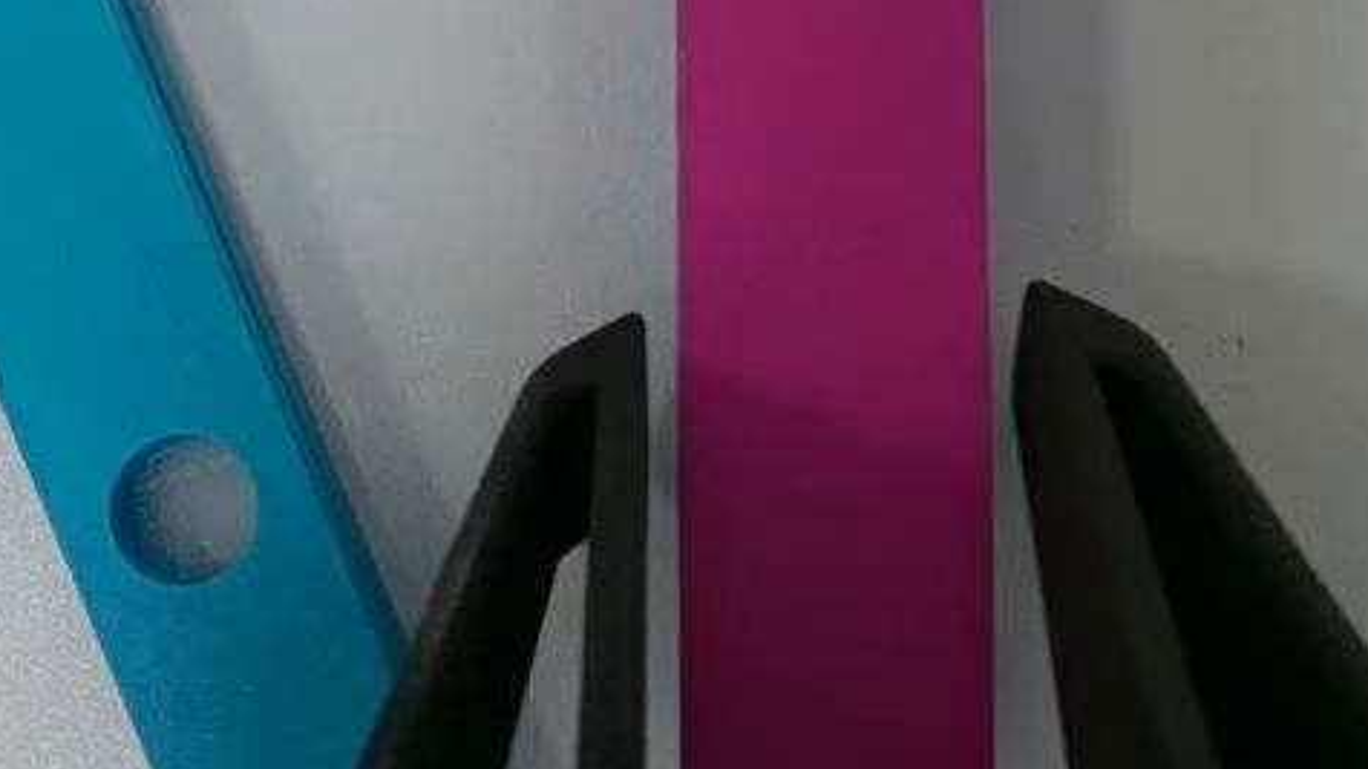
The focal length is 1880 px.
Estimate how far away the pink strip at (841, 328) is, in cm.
11.6
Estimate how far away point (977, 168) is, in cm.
11.7
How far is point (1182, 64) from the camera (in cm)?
13.0
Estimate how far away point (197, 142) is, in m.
0.134
